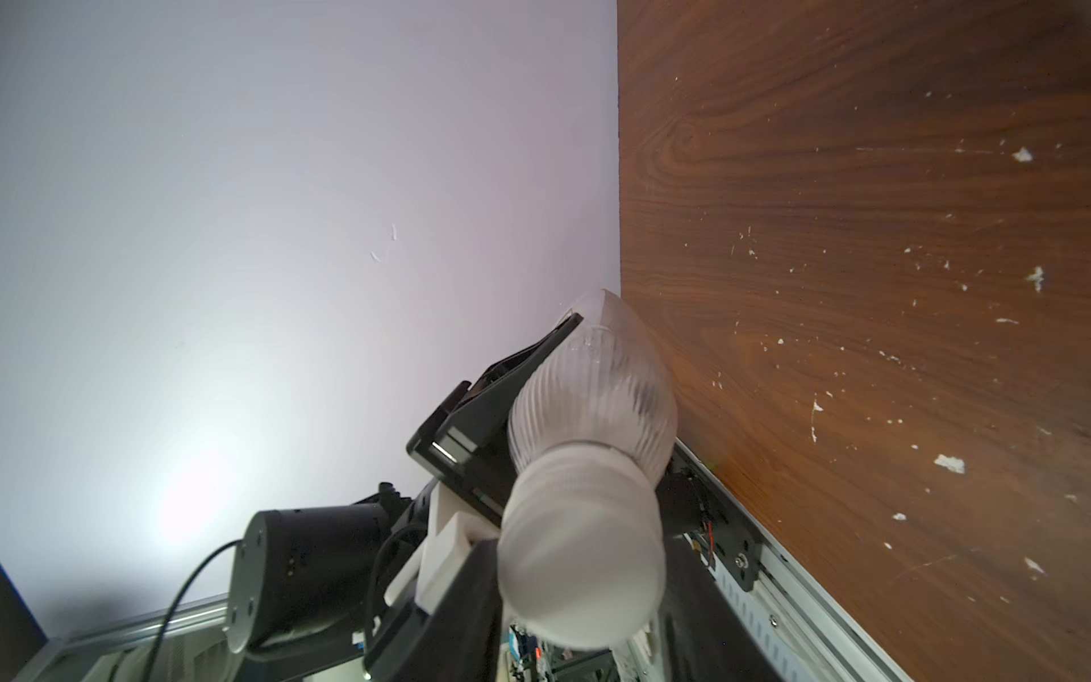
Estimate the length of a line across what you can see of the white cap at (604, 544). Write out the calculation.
Actual span ≈ 3.6 cm
Opposite edges: (498, 553), (662, 540)
Apparent span = √((662 - 498)² + (553 - 540)²) = 165 px
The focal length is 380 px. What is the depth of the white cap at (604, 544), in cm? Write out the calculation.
Distance from the camera = focal length × actual span / apparent span = 380 × 3.6 / 165 = 8.3 cm
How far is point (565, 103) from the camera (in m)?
0.55
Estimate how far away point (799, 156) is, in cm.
26.9
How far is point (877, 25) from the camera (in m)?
0.21
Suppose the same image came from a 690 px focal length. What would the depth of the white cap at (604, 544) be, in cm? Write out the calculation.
Distance from the camera = focal length × actual span / apparent span = 690 × 3.6 / 165 = 15.1 cm
